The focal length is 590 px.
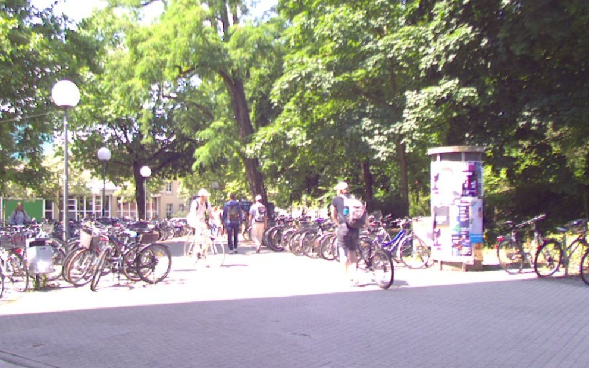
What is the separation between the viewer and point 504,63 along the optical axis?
1478 centimetres

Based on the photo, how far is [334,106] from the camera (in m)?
19.4

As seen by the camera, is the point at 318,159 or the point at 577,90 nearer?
the point at 577,90

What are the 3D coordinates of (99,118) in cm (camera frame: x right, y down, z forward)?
(-1284, -424, 3777)

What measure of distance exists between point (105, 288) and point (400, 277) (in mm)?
5330

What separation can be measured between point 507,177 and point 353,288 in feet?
35.8

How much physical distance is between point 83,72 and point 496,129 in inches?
468

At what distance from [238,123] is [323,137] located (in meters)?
19.7

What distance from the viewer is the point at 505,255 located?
14.8 m

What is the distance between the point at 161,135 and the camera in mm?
42233

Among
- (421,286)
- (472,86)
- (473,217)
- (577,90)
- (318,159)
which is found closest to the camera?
(421,286)

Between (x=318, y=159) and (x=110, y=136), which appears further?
(x=110, y=136)

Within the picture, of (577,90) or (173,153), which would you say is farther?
(173,153)

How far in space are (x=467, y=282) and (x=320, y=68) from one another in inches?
275

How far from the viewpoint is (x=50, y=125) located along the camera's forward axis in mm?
17058

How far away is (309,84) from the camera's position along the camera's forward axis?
54.4ft

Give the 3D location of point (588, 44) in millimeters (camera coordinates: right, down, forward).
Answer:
(6163, -2862, 13635)

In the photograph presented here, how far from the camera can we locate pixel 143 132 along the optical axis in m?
40.5

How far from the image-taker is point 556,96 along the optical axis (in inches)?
565

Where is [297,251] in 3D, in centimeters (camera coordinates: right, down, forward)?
(6, 189, 1703)

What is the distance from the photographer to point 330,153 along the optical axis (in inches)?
752

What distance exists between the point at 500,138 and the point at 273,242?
844 cm

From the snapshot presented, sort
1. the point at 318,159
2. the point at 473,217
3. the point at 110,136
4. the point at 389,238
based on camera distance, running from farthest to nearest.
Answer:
1. the point at 110,136
2. the point at 318,159
3. the point at 389,238
4. the point at 473,217
